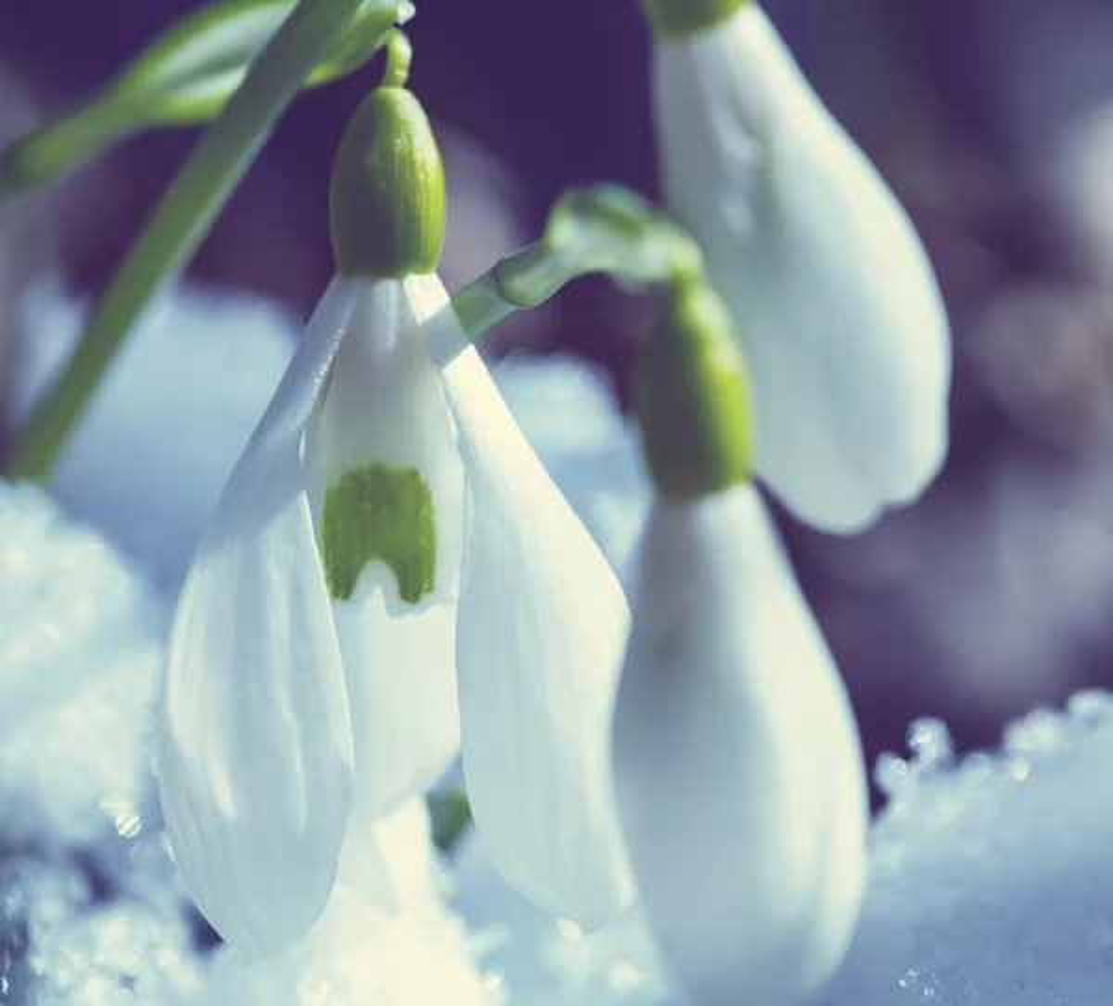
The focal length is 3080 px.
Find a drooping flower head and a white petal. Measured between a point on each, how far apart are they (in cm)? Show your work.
Drooping flower head: pixel (390, 598), depth ≈ 10.7 cm
White petal: pixel (260, 687), depth ≈ 10.0 cm
Difference in the image plane ≈ 0.5 cm
Depth difference = 10.7 - 10.0 = 0.7 cm
Distance = √(difference in the image plane² + depth difference²) = √(0.5² + 0.7²) = 0.9 cm
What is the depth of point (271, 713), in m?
0.099
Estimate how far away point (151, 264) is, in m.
0.124
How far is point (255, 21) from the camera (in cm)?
12.7
